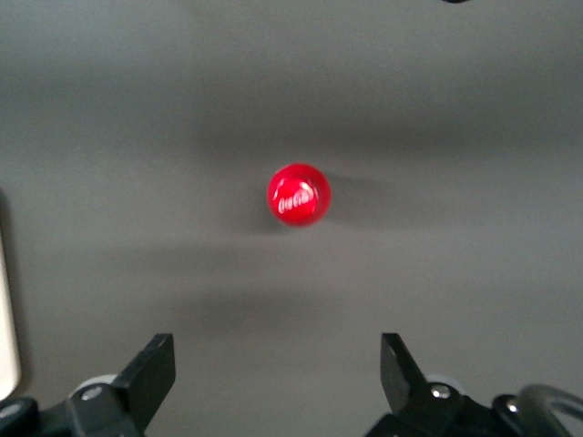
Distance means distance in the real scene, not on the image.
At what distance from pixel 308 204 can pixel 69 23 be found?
37.0 centimetres

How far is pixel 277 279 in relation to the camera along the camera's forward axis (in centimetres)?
40.0

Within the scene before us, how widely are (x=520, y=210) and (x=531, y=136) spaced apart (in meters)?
0.082

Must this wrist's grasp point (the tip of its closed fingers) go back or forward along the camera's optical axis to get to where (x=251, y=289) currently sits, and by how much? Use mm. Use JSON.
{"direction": "forward", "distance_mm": 247}

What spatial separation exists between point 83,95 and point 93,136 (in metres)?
0.046

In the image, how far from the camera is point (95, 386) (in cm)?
10.5

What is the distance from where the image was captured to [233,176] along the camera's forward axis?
391 millimetres

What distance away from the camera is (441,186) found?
387mm

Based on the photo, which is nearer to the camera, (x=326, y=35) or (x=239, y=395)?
(x=326, y=35)

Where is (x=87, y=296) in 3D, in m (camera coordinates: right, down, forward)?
(-0.243, 0.091, 0.408)

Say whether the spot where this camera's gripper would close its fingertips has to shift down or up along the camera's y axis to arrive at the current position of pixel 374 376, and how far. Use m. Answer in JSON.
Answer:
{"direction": "down", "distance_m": 0.130}

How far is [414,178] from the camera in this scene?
38.7 cm

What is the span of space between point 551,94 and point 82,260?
556mm

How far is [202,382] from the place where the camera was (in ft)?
1.354

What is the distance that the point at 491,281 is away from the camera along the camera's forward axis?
39.3 cm

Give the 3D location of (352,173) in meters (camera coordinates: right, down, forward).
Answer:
(0.062, -0.050, 0.388)

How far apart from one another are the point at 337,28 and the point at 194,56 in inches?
6.23

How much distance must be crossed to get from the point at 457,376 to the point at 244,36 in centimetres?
45.2

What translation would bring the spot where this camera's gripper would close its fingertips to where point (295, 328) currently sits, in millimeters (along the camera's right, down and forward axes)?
(10, 73, 249)

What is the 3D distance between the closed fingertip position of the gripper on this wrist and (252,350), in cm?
27.5

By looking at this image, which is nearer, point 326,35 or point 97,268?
point 326,35

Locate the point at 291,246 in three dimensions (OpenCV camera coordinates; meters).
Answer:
(-0.004, 0.031, 0.396)

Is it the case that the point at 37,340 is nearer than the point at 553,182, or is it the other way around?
the point at 553,182

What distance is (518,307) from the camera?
0.395m

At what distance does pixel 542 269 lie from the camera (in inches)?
15.38
